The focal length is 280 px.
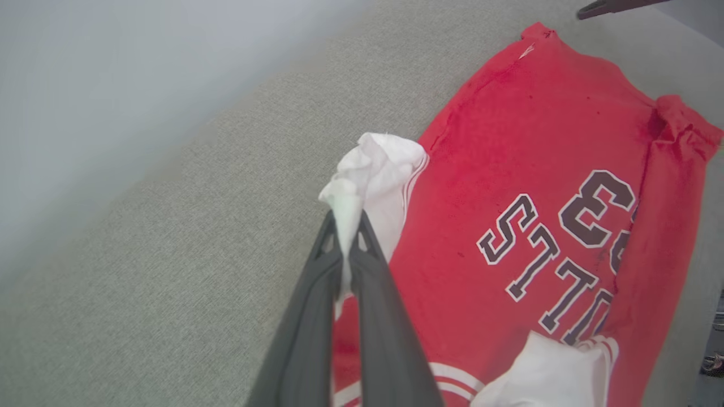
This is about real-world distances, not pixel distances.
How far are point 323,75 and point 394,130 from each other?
122mm

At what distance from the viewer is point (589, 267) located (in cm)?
22.3

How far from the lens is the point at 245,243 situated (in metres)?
0.238

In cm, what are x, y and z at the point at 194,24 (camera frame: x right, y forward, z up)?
(-22.4, 36.2, 22.4)

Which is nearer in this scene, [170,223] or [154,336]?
[154,336]

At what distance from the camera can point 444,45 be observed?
34.0cm

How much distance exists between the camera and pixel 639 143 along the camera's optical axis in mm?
271

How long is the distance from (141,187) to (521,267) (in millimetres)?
370

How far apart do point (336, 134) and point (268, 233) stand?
119 millimetres

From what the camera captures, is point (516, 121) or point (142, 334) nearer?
point (142, 334)

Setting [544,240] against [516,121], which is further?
[516,121]

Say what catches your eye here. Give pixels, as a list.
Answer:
- white cloth (345, 203)

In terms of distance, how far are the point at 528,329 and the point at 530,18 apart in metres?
0.383

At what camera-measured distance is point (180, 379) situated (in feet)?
0.643

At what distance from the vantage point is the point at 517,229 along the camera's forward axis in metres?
0.234

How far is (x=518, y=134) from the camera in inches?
10.76

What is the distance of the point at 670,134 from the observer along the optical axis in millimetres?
265

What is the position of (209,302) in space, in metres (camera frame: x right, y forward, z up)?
(-0.122, 0.219, -0.088)
